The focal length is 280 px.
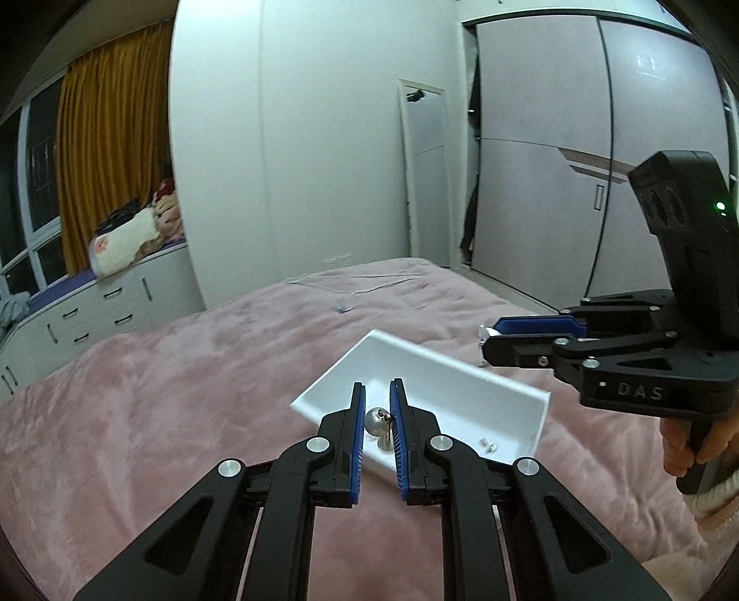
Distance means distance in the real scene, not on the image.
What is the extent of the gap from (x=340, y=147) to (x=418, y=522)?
4.785ft

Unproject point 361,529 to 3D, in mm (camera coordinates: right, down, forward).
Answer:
(-12, 254, 274)

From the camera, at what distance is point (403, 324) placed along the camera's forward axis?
24.12 inches

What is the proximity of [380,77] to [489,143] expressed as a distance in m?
0.823

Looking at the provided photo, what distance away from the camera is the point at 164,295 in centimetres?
123.7

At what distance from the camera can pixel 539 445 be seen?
342mm

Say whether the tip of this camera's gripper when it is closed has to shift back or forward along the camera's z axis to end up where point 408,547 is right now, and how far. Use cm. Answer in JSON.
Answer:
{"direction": "forward", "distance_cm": 12.3}

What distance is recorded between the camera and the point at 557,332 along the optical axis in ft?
0.474

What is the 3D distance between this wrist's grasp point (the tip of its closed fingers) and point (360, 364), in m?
0.321

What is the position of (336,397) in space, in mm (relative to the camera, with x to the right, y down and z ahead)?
(-54, 119, 416)

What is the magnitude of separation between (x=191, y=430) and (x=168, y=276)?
122.1cm

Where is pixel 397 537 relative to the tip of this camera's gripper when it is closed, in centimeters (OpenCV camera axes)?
(3.1, 22.7, 13.5)

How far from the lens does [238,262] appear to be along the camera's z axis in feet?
3.771

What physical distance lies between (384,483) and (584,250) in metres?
1.609

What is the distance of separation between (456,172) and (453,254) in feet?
1.985

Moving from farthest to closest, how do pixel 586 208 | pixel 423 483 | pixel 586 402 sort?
pixel 586 208 → pixel 586 402 → pixel 423 483

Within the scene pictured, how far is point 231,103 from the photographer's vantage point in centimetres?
79.4

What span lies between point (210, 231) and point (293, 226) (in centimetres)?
40.1

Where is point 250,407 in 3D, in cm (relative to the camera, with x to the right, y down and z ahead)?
(-20.6, 15.0, 43.2)

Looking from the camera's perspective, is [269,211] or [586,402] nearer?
[586,402]

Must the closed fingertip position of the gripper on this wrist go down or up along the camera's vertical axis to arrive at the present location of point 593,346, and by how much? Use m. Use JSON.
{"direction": "up", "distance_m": 0.023}

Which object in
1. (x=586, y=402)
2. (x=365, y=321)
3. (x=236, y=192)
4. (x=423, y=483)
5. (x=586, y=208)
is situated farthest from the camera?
(x=586, y=208)

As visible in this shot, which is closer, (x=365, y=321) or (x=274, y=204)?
(x=365, y=321)

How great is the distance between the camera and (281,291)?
29.58 inches

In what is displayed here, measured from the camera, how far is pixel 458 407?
1.348 feet

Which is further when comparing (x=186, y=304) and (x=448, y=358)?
(x=186, y=304)

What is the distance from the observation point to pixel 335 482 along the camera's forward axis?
2.74 inches
